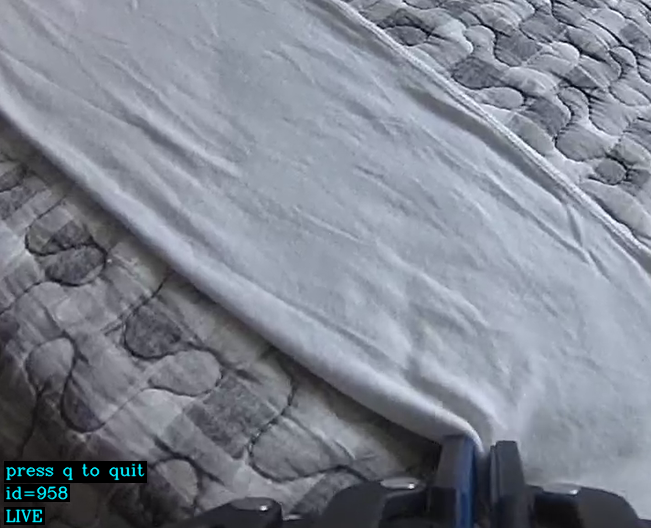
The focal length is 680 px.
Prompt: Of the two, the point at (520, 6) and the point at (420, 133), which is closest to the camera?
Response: The point at (420, 133), by the look of it.

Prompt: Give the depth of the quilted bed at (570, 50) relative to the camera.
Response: Its depth is about 26.6 cm.

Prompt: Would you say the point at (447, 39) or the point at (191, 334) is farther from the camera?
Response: It's the point at (447, 39).

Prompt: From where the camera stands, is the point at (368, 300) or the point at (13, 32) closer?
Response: It's the point at (368, 300).

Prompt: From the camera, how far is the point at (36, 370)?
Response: I'd say 16.7 cm.

